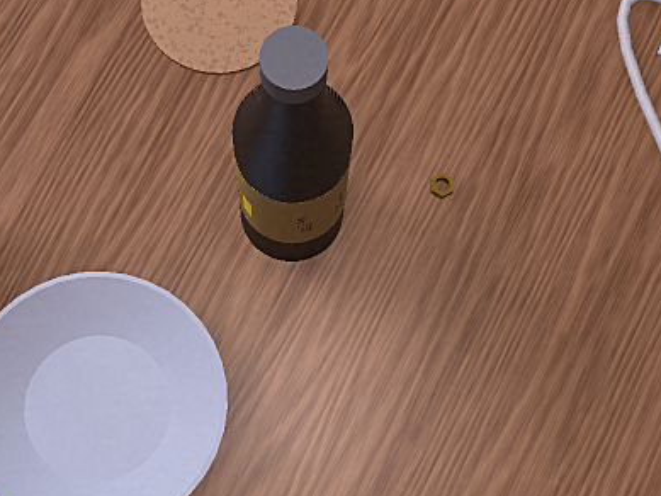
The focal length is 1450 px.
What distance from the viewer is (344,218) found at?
2.782 feet

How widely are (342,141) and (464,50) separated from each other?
0.204m

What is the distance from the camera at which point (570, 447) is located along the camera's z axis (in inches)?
32.14

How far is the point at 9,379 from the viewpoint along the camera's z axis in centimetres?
80.7

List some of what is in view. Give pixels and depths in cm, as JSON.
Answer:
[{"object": "coaster", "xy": [216, 0], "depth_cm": 87.8}, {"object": "plate", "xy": [92, 405], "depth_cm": 81.0}]

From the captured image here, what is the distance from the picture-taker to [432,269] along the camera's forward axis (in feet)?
2.760

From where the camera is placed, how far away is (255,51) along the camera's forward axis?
2.854ft

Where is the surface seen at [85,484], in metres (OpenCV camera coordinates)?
(-0.135, 0.130, 0.797)

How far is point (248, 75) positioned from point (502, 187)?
16.5 centimetres

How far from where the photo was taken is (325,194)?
2.402ft

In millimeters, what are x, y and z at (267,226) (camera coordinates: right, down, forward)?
(-34, -11, 781)

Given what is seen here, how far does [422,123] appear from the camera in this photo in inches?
34.06

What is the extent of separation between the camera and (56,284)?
0.808 metres
